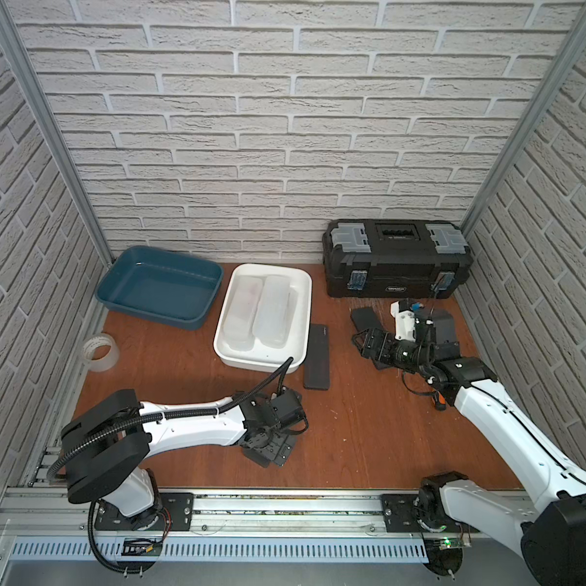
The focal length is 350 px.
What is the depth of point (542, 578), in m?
0.430
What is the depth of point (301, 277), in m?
1.119
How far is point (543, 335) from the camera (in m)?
0.842
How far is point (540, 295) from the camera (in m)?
0.850
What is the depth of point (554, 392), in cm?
81.0
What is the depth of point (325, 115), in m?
0.890
